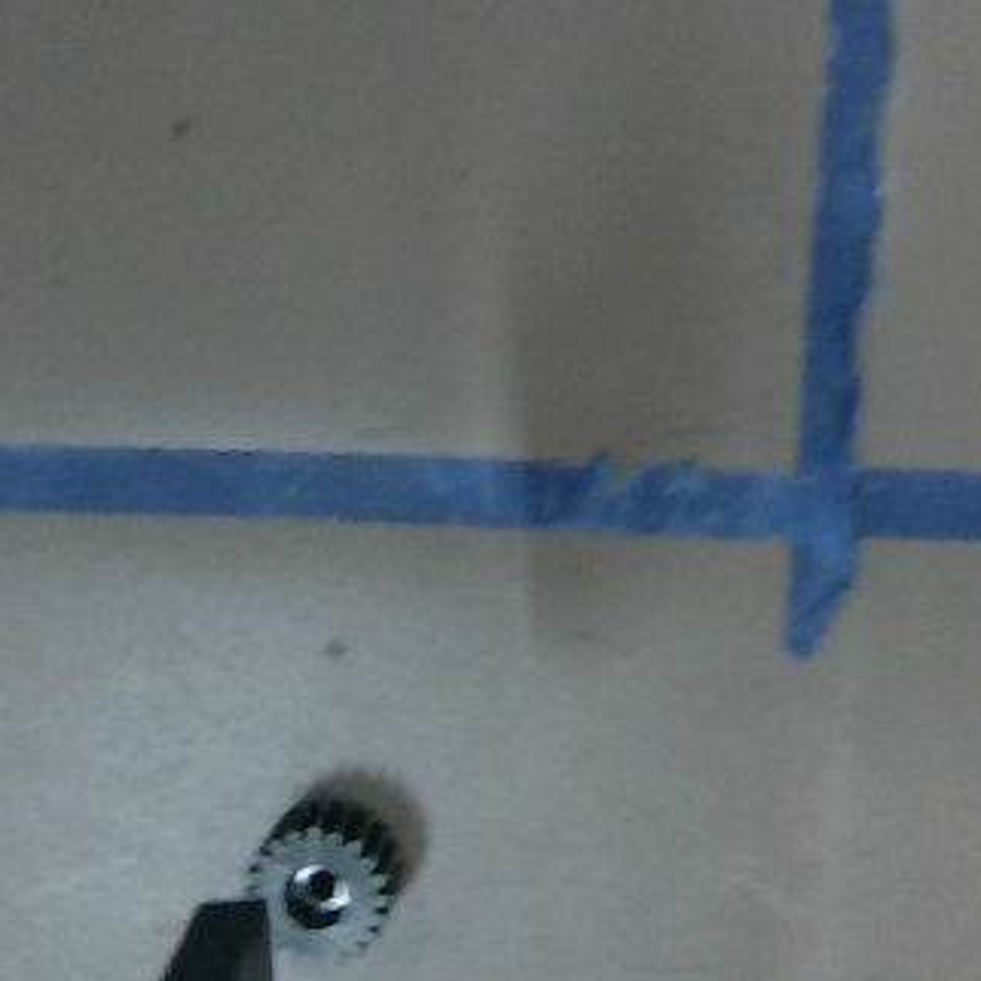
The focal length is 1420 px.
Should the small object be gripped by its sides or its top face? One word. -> Sides
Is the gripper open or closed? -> It can't be told for sure, because only one dark fingertip is in view.
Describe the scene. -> A small metal gear with a hole in its center sits on a pale, lightly marked surface. Two strips of blue tape cross on the right side. A dark pointed tip, likely a gripper finger, is visible at the bottom left.
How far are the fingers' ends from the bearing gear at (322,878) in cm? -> 7.0
